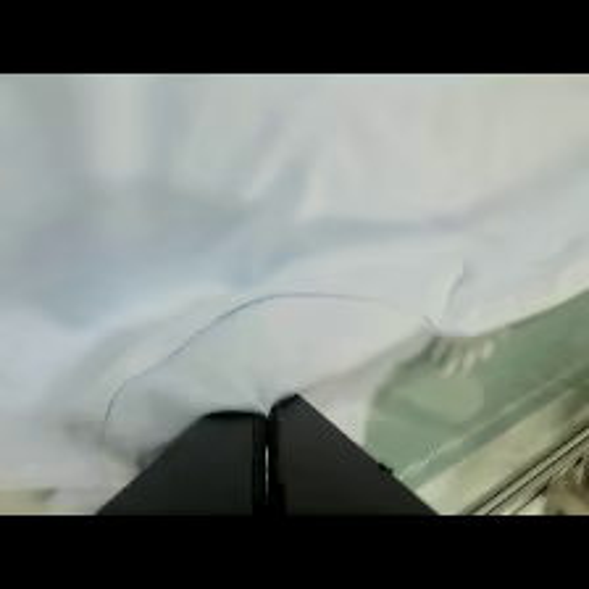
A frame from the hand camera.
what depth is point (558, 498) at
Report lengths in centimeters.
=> About 52.4 cm
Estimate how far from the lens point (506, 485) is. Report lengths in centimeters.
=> About 48.9 cm
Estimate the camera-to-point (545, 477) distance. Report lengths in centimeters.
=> About 51.8 cm
